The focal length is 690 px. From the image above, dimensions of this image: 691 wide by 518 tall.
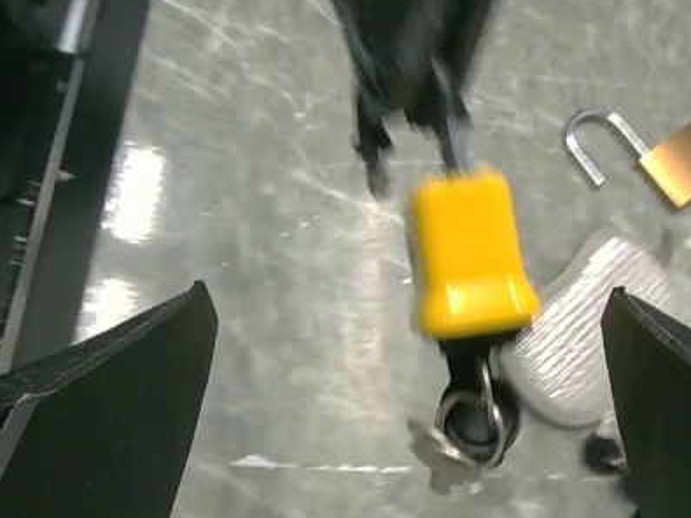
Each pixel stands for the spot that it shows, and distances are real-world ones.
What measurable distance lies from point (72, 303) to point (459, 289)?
14.39 inches

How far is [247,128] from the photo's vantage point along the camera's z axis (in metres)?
0.502

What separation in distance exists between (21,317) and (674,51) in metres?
0.551

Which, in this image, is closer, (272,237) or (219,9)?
(272,237)

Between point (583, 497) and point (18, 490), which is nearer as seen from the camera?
point (18, 490)

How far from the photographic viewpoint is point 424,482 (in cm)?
43.8

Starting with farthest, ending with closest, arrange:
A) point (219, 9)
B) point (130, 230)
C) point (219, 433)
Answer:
point (219, 9) > point (130, 230) > point (219, 433)

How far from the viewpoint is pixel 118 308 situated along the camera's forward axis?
452 millimetres

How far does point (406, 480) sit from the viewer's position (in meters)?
0.437

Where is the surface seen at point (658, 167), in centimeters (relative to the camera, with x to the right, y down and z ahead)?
(24.9, -7.3, 51.9)

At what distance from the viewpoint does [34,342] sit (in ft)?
1.457

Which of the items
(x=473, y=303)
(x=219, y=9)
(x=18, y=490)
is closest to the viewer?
(x=18, y=490)

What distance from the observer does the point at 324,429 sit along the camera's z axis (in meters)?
0.442

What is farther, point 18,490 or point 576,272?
point 576,272

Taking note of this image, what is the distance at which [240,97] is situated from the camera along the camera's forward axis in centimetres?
50.9

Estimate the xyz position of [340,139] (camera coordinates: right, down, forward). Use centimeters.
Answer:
(-0.3, -8.8, 50.8)

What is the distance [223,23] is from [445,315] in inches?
17.49

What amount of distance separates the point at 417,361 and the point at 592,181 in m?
0.203

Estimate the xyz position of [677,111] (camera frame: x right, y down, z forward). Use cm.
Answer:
(28.5, -12.7, 55.5)

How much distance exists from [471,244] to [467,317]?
0.016 m

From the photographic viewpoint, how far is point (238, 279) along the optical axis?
0.466 metres

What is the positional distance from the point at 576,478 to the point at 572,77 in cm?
31.7

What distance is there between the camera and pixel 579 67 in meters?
0.556
